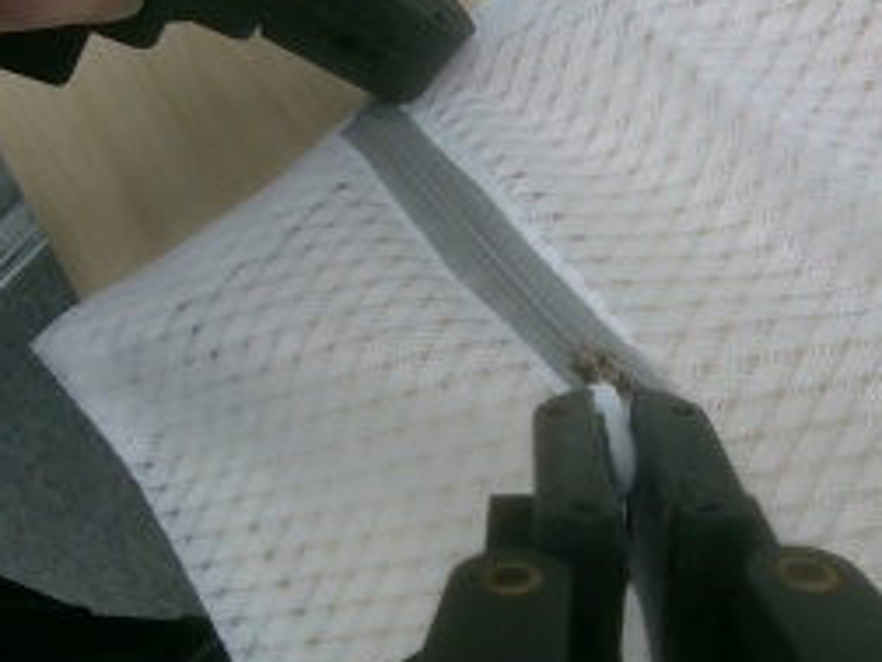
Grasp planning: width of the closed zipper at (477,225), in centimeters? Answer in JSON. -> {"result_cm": 1.6}
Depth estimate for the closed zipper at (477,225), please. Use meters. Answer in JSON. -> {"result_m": 0.169}
